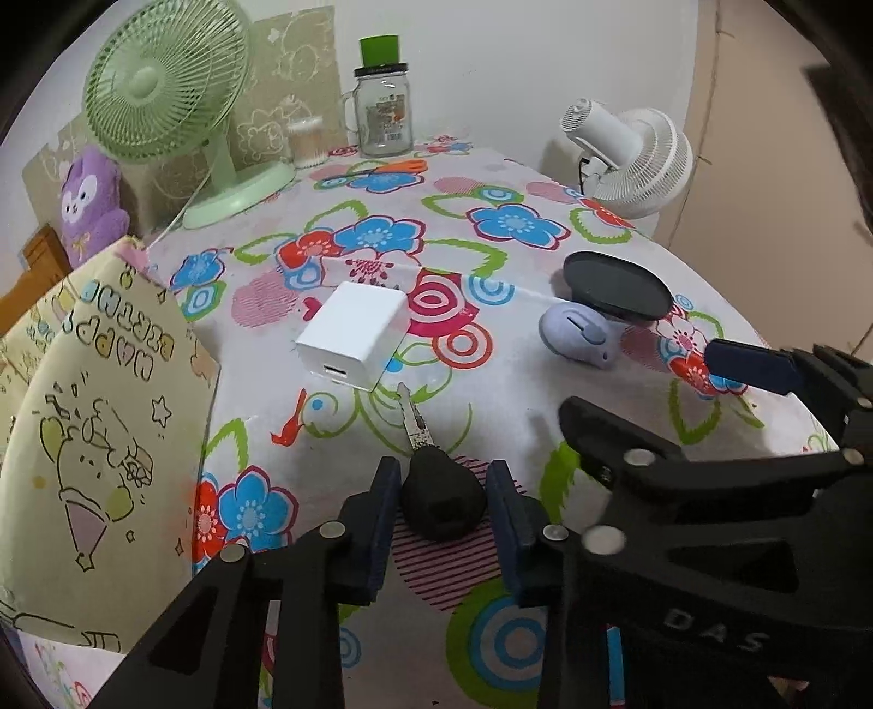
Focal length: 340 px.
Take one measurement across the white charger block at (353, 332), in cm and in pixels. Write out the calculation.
Real size ≈ 5.0 cm
Edges: (328, 377), (380, 287)
Size in the image = √((380 − 328)² + (377 − 287)²) = 104 px
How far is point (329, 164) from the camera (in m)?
0.385
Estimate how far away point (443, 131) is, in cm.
50.4
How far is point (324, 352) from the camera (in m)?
0.140
